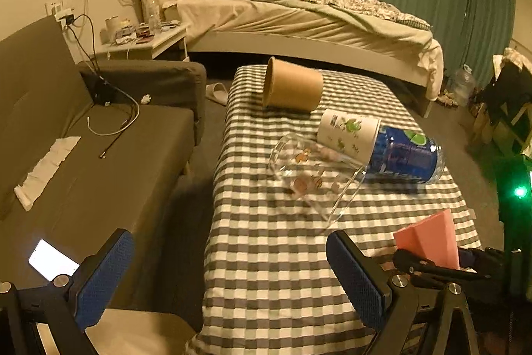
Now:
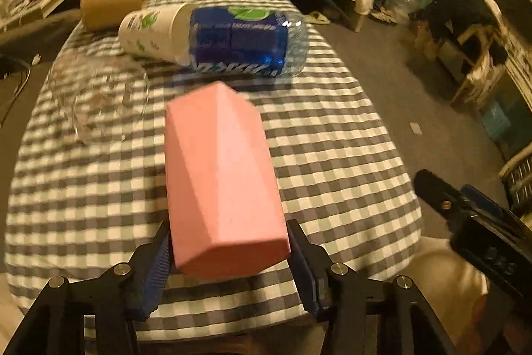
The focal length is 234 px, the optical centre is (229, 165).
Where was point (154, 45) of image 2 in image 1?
[355, 148]
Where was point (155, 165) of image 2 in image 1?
[366, 242]
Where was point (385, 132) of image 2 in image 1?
[472, 223]
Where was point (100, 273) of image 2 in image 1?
[334, 318]
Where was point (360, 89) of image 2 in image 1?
[459, 193]
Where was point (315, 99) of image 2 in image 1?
[439, 201]
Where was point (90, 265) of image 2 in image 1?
[326, 312]
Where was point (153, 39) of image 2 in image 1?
[355, 144]
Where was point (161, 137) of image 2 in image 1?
[365, 222]
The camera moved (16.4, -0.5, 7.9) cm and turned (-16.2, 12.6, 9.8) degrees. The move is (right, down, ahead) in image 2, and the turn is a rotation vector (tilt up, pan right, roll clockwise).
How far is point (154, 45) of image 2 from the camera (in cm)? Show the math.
Same point in image 1: (355, 148)
Lens distortion: too large to triangulate
Depth by eye ~ 19.9 cm
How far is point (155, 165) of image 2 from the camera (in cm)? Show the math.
Same point in image 1: (366, 242)
Lens distortion: too large to triangulate
Depth by eye ~ 17.7 cm
